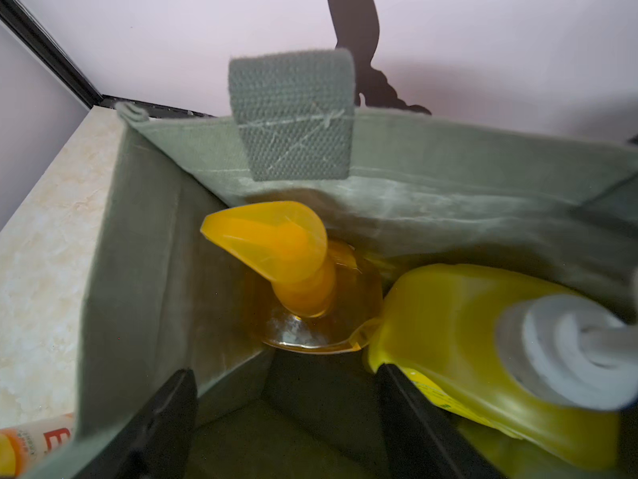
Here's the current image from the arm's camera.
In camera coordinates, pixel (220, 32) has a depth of 35.9 cm.
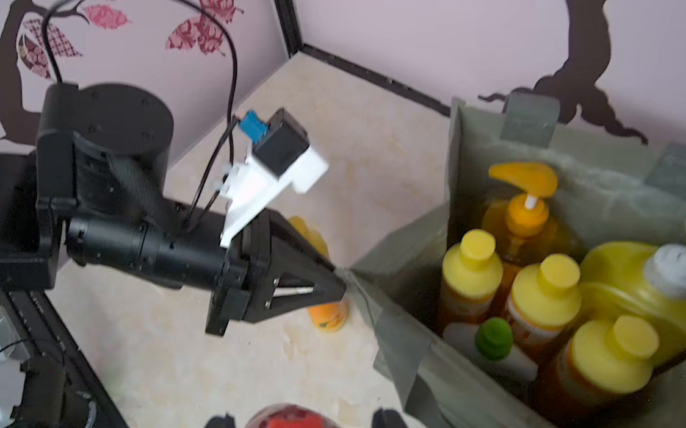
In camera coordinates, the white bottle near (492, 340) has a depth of 38.7 cm.
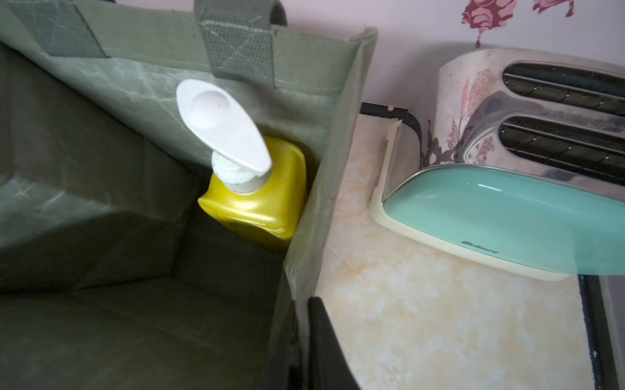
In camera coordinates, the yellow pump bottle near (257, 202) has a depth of 15.9 cm.
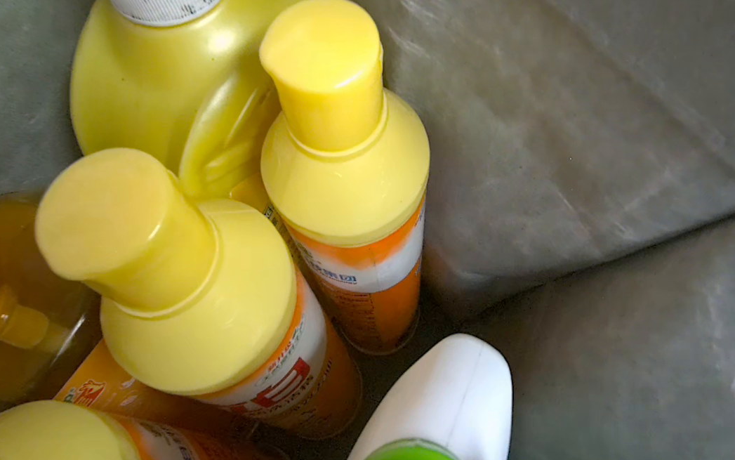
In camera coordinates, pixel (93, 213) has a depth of 9.9 cm.
